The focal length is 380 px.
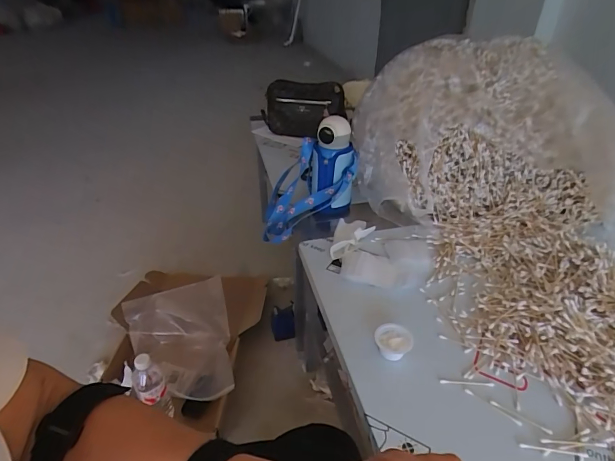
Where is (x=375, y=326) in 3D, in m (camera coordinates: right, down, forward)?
(0.102, 0.146, 0.578)

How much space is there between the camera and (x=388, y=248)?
773 millimetres

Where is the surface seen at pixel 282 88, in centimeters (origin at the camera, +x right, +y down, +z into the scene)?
(-7.9, -45.2, 121.7)

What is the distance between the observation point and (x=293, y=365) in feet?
3.492

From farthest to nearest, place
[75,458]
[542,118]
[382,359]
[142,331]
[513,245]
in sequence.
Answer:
[142,331]
[542,118]
[513,245]
[382,359]
[75,458]

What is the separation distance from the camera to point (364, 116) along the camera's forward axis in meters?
0.919

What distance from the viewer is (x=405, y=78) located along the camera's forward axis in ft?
2.683

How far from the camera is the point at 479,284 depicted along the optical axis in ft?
2.217

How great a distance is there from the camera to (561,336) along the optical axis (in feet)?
1.788

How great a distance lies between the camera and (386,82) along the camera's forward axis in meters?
0.863

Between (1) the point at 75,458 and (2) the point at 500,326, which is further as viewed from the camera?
(2) the point at 500,326

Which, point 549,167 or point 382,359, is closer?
point 382,359

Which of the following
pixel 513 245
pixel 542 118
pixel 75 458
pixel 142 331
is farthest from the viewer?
pixel 142 331

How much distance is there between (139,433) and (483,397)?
1.428 feet

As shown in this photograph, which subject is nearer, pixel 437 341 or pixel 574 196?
pixel 437 341

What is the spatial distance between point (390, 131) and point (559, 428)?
2.013 ft

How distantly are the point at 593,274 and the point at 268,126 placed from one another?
1.004 meters

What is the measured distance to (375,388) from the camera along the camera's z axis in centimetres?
55.1

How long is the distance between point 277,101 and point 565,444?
109.9 centimetres

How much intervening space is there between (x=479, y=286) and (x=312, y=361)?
58.1cm

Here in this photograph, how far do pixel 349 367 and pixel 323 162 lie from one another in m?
0.425

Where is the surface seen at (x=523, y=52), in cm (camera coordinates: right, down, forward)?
(45.4, -37.5, 80.3)

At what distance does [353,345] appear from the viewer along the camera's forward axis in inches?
22.39
